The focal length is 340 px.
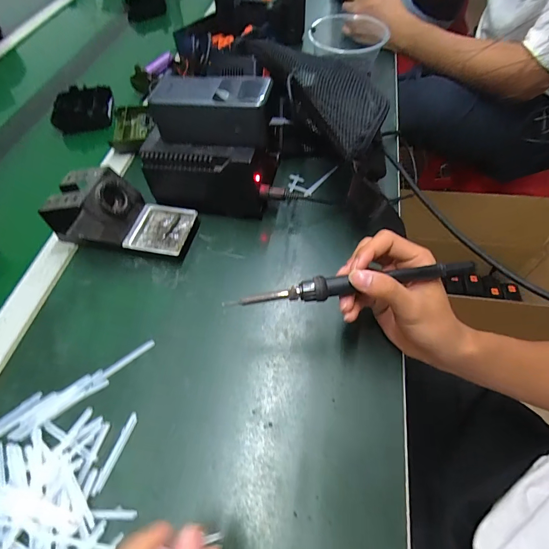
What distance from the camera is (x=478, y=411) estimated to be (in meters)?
0.42

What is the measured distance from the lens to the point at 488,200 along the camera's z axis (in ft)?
3.00

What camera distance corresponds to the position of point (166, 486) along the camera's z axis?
282 mm

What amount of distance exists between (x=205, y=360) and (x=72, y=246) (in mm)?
236

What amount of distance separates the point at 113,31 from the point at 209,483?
1049 millimetres

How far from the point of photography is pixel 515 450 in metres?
0.40

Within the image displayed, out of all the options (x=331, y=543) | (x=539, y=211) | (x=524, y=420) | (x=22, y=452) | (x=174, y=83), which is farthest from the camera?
(x=539, y=211)

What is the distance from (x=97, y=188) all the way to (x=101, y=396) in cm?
21.9

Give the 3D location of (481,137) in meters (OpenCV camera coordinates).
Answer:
(0.446, -0.296, 0.738)

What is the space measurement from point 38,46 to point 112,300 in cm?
115.6

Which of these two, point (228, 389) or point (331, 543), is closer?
point (331, 543)

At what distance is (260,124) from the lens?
359 millimetres

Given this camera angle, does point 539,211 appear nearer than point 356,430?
No

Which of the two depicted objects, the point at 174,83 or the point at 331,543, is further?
the point at 174,83

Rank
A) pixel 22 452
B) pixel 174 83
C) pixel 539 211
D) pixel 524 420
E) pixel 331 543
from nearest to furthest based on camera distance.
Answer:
pixel 331 543, pixel 22 452, pixel 174 83, pixel 524 420, pixel 539 211

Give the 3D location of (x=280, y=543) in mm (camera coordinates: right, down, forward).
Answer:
(4, 203, 258)

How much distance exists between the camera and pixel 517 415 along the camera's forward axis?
415 millimetres

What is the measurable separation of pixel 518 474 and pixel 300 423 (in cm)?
27.7

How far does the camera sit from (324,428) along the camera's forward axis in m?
0.30

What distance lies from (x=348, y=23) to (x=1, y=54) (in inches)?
31.64

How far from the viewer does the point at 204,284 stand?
39.0cm

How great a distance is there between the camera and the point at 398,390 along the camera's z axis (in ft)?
1.04

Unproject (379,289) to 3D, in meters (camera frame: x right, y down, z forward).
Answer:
(0.085, 0.012, 0.276)
